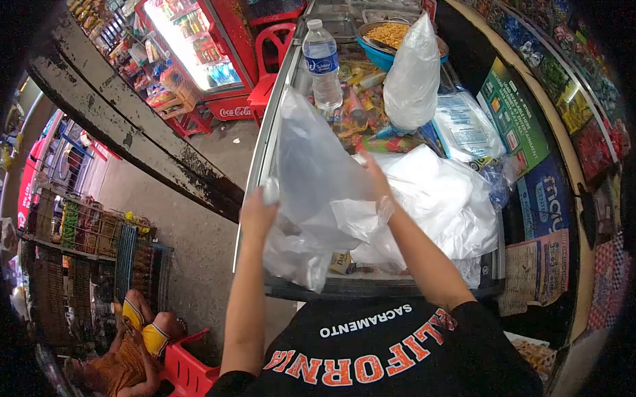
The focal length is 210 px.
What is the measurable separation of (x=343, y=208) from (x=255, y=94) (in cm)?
144.0

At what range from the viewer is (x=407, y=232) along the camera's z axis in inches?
11.59

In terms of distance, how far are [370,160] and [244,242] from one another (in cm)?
27.4

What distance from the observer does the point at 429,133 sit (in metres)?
0.479

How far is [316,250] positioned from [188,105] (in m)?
1.637

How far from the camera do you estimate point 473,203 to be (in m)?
0.369

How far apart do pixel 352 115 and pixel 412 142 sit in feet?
0.729

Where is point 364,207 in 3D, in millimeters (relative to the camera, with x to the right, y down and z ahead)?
(61, 11, 270)

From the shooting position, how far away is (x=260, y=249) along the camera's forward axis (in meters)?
0.339

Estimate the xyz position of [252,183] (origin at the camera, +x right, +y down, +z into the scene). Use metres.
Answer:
(-0.162, -0.037, 0.504)

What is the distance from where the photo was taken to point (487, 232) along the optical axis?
1.121 feet

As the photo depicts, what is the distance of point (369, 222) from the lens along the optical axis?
26.8 centimetres

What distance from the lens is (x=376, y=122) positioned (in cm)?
66.8

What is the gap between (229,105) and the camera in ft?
5.252

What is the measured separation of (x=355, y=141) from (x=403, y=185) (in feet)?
0.898

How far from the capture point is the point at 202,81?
53.02 inches

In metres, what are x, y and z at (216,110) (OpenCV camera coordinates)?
(-0.932, -0.819, 1.653)
